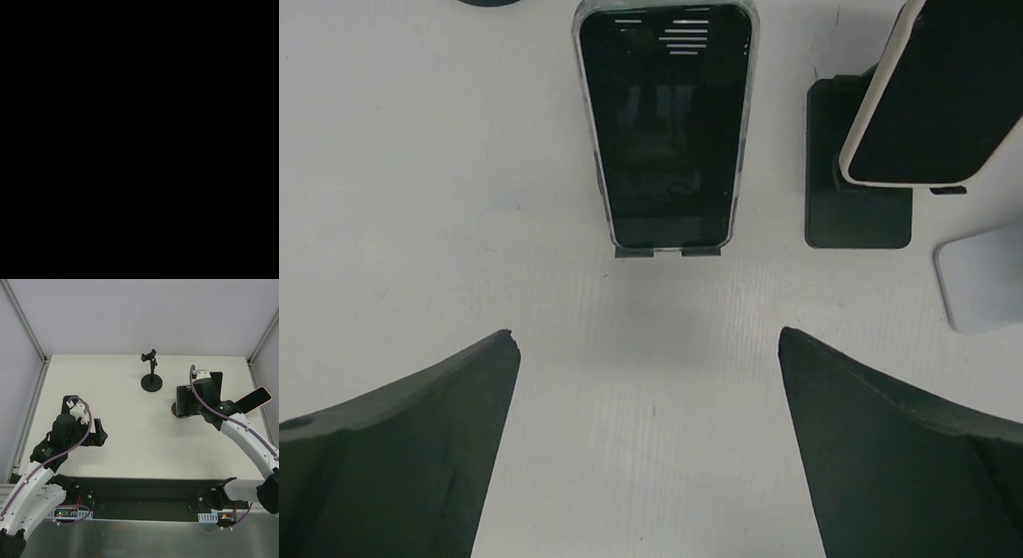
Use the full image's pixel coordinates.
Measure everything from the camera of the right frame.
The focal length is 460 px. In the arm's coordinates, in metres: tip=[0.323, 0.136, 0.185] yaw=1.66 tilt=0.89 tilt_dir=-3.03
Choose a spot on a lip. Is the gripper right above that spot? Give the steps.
Lip: at (700, 252)
Spot straight below the gripper: (657, 311)
Gap right in the image ≈ 0.028 m
Gap up in the image ≈ 0.039 m
Image right, in the arm's axes = (cos(yaw), sin(yaw)) = (cos(1.66), sin(1.66)) = (-0.089, 0.996)
Image up, in the arm's axes = (-sin(yaw), cos(yaw)) = (-0.996, -0.089)
Move = gap right × image right + gap up × image up = 0.028 × (-0.089, 0.996) + 0.039 × (-0.996, -0.089) = (-0.041, 0.024) m
New position = tip + move = (0.323, 0.136) + (-0.041, 0.024) = (0.282, 0.160) m
Length of the move = √((-0.041)² + 0.024²) = 0.048 m
Lined up (within 0.02 m)? 0.048 ≥ 0.02, so no
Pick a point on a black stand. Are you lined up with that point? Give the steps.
Black stand: at (858, 220)
Spot straight below the gripper: (657, 311)
Gap right in the image ≈ 0.137 m
Gap up in the image ≈ 0.062 m
Image right, in the arm's axes = (cos(yaw), sin(yaw)) = (cos(1.66), sin(1.66)) = (-0.089, 0.996)
Image up, in the arm's axes = (-sin(yaw), cos(yaw)) = (-0.996, -0.089)
Move = gap right × image right + gap up × image up = 0.137 × (-0.089, 0.996) + 0.062 × (-0.996, -0.089) = (-0.074, 0.131) m
New position = tip + move = (0.323, 0.136) + (-0.074, 0.131) = (0.249, 0.267) m
Length of the move = √((-0.074)² + 0.131²) = 0.150 m
Lined up (within 0.02 m)? 0.150 ≥ 0.02, so no
